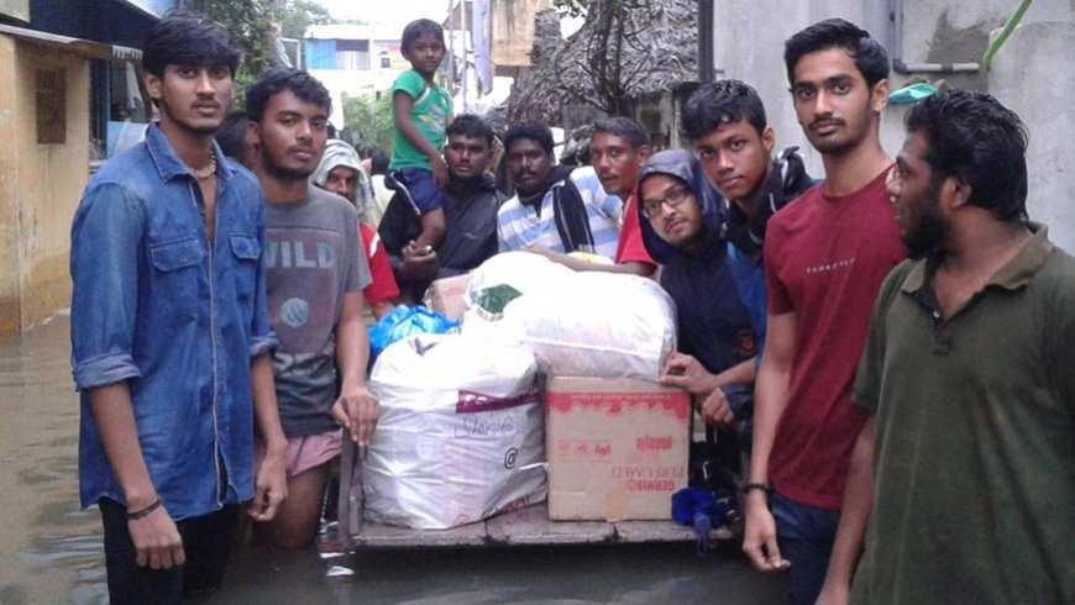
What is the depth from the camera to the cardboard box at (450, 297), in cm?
522.7
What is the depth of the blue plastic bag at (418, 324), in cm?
474.6
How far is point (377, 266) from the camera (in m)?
5.121
